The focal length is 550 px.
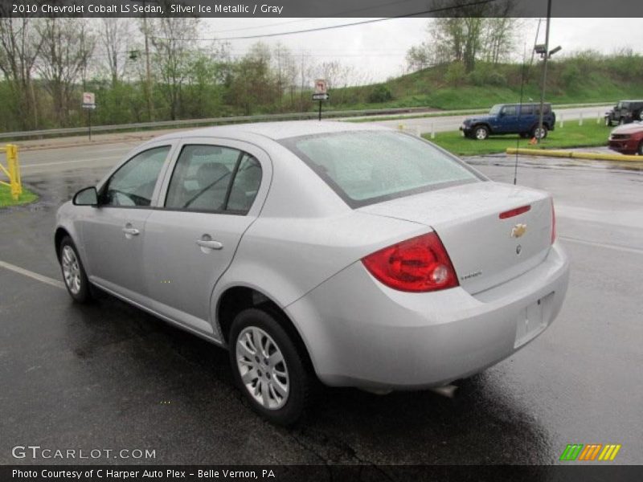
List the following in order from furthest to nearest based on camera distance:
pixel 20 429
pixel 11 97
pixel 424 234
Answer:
pixel 11 97 → pixel 20 429 → pixel 424 234

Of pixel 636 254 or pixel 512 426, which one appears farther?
pixel 636 254

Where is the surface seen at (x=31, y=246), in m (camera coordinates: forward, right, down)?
(7.31, -3.88, 0.07)

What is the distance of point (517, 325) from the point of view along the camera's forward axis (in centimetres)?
275

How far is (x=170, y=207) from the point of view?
3617 mm

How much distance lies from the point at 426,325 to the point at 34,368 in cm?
282

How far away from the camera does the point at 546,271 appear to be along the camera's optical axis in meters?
3.07

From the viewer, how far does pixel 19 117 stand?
3412cm

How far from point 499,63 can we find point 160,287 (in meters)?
63.5

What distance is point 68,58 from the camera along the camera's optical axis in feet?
114

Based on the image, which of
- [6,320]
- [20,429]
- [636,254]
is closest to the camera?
[20,429]

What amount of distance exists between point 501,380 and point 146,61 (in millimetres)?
39623

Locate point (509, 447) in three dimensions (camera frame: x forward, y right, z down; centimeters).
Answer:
(277, 95, 105)

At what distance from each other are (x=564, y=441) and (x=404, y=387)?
945mm

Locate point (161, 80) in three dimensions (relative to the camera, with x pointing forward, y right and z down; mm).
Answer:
(41219, -12117, -12117)

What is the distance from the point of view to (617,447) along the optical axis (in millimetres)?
2719

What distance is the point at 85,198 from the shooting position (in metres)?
4.44

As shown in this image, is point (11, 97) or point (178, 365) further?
point (11, 97)

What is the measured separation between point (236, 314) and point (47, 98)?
37646 mm

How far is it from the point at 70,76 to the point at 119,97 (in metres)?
3.51

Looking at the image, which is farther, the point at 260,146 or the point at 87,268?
the point at 87,268

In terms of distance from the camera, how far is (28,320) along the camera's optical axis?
4.61m

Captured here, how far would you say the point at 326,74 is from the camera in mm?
50375
